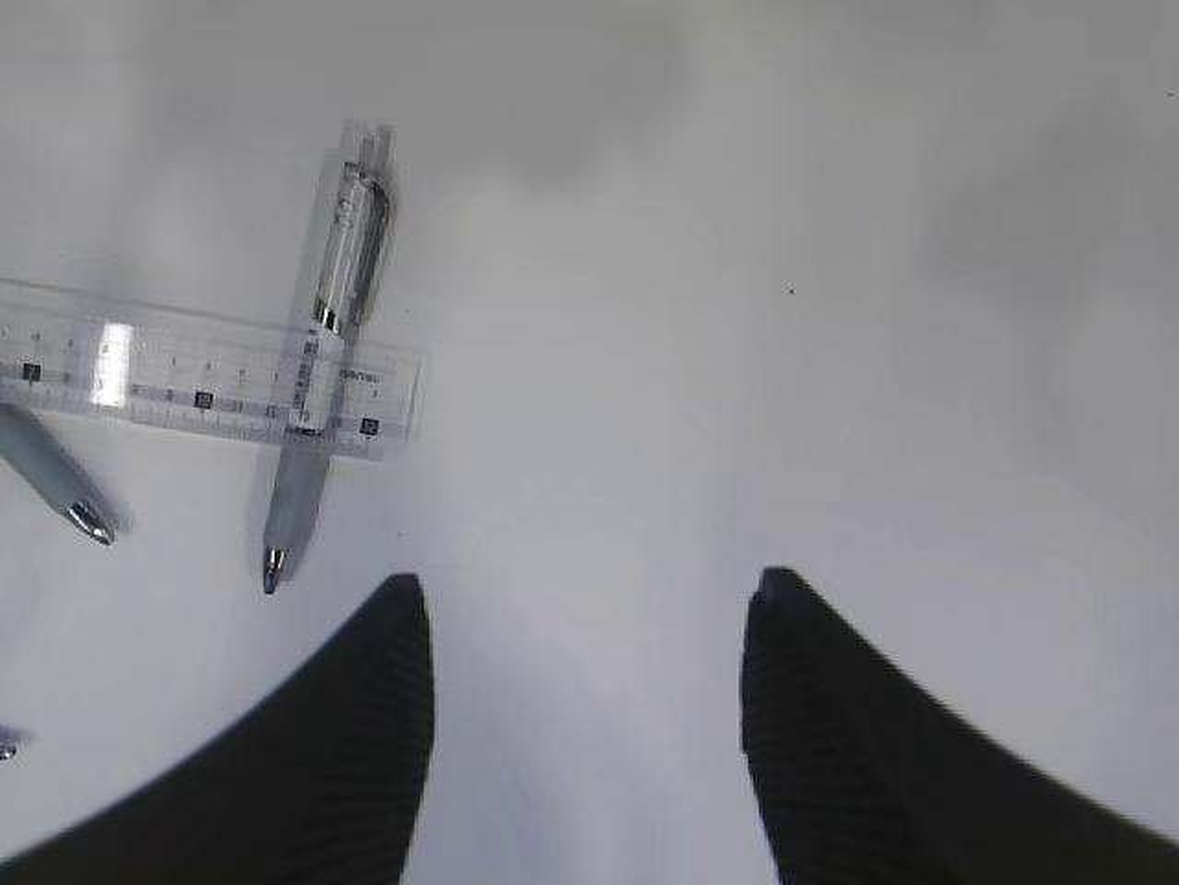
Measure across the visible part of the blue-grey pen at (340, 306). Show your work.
Physical span ~ 14.8 cm
Opposite edges: (281, 580), (379, 133)
Apparent span = sqrt((379 - 281)**2 + (580 - 133)**2) = 458 px
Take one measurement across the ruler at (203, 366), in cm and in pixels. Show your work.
Physical span ~ 3.8 cm
Opposite edges: (192, 432), (213, 314)
Apparent span = sqrt((213 - 192)**2 + (432 - 314)**2) = 120 px
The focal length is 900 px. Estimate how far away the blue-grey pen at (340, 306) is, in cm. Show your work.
Distance from the camera = focal length * physical span / apparent span = 900 * 14.8 / 458 = 29.1 cm
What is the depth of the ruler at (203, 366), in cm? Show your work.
Distance from the camera = focal length * physical span / apparent span = 900 * 3.8 / 120 = 28.5 cm
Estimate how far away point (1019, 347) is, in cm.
31.5
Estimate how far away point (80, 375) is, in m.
0.277
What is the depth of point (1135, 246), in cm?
31.5
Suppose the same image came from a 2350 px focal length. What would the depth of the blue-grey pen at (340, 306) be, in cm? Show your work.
Distance from the camera = focal length * physical span / apparent span = 2350 * 14.8 / 458 = 75.9 cm
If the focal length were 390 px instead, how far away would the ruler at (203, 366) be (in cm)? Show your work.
Distance from the camera = focal length * physical span / apparent span = 390 * 3.8 / 120 = 12.3 cm
